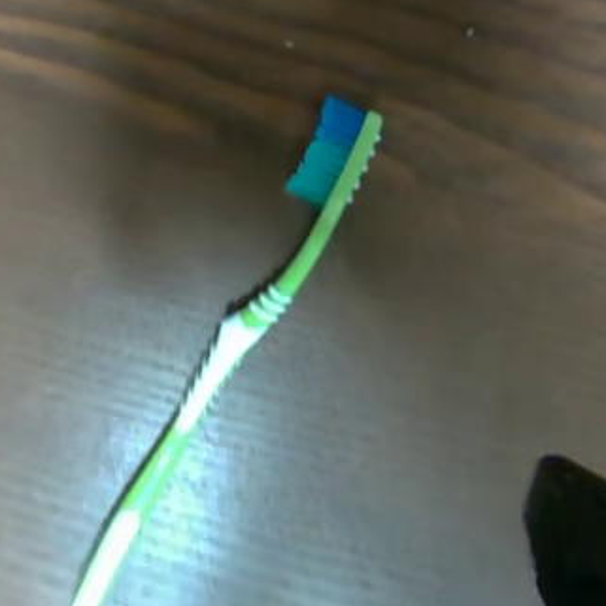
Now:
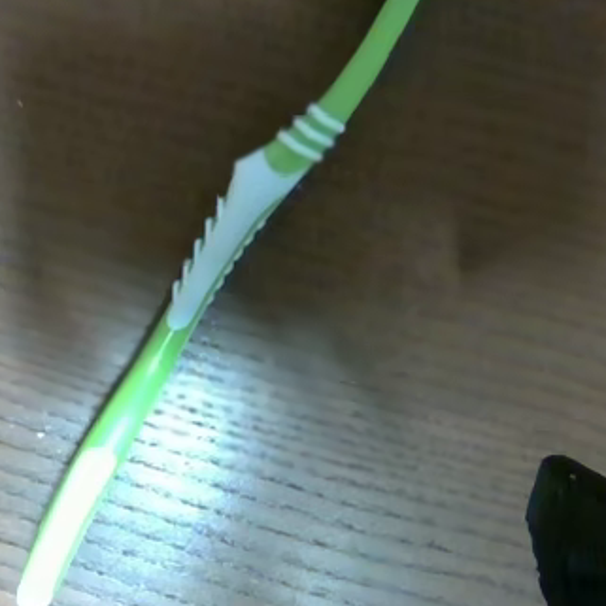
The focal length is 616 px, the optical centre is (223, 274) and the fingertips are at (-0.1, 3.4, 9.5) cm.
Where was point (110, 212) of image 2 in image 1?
[140, 351]
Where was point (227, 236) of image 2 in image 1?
[216, 371]
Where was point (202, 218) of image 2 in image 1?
[201, 358]
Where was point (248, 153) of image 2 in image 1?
[230, 317]
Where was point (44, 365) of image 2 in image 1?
[90, 455]
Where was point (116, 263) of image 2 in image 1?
[143, 385]
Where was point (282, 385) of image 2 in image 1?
[256, 467]
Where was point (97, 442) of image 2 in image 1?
[126, 509]
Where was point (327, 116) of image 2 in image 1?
[279, 293]
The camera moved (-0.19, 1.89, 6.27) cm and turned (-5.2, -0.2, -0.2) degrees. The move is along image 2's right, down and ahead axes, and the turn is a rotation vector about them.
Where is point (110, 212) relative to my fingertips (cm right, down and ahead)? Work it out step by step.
Same point in image 1: (140, 351)
Lens distortion: small
Corrected for the turn = (140, 351) rotated by (5.2, 0.2, 0.2) degrees = (143, 294)
Disparity in y = 294 - 212 = 82 px
Pixels from centre = 294 - 274 = 20 px
Depth = (focal length * move down - pixels from centre * move ahead) / disparity = (616 * 1.89 - 20 * 6.27) / 82 = (1164.24 - 125.4) / 82 = 1038.84 / 82 = 12.7 cm
Right of the camera = (x - centre x) * depth / focal length = (110 - 223) * 12.7 / 616 = -2.3 cm
Down from the camera = (y - centre y) * depth / focal length = (212 - 274) * 12.7 / 616 = -1.3 cm
Offset = (right, down, depth) - fingertips = (-2.3, -1.3, 12.7) - (-0.1, 3.4, 9.5) = (-2.2, -4.7, 3.2) cm
If I closed now, would that point be between the fingertips? no
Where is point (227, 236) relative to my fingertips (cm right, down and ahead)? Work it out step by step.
Same point in image 1: (216, 371)
Lens distortion: small
Corrected for the turn = (216, 371) rotated by (5.2, 0.2, 0.2) degrees = (218, 314)
Disparity in y = 314 - 236 = 78 px
Pixels from centre = 314 - 274 = 40 px
Depth = (focal length * move down - pixels from centre * move ahead) / disparity = (616 * 1.89 - 40 * 6.27) / 78 = (1164.24 - 250.8) / 78 = 913.44 / 78 = 11.7 cm
Right of the camera = (x - centre x) * depth / focal length = (227 - 223) * 11.7 / 616 = 0.1 cm
Down from the camera = (y - centre y) * depth / focal length = (236 - 274) * 11.7 / 616 = -0.7 cm
Offset = (right, down, depth) - fingertips = (0.1, -0.7, 11.7) - (-0.1, 3.4, 9.5) = (0.2, -4.1, 2.2) cm
If I closed now, would that point be between the fingertips? no
